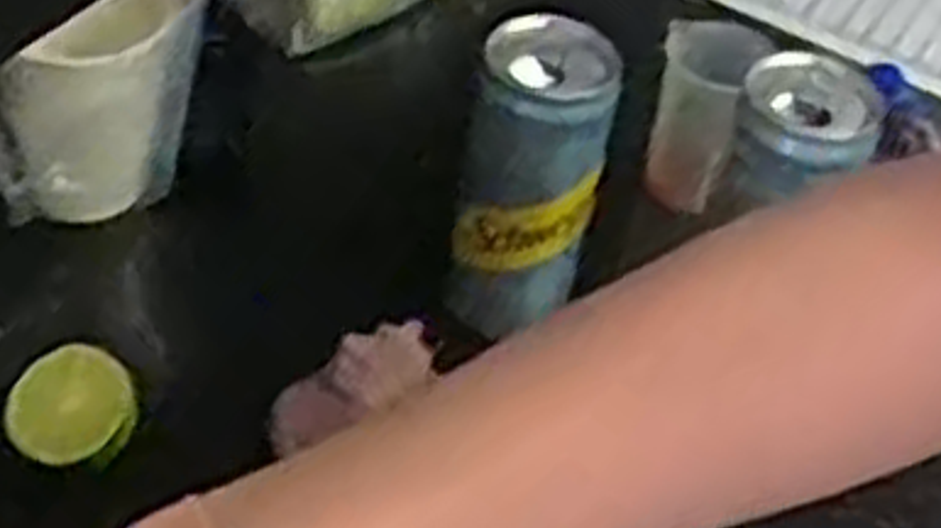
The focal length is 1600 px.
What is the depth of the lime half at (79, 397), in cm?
64.7
